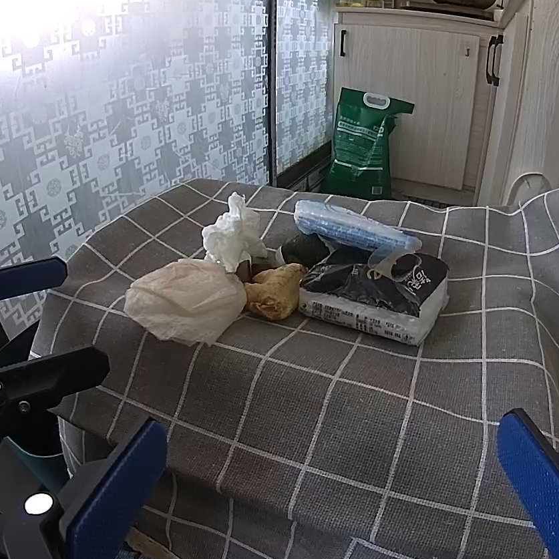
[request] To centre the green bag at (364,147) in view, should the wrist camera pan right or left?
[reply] Right.
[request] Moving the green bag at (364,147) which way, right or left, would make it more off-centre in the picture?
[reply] Right.
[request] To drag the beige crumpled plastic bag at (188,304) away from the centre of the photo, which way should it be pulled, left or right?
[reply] Left.
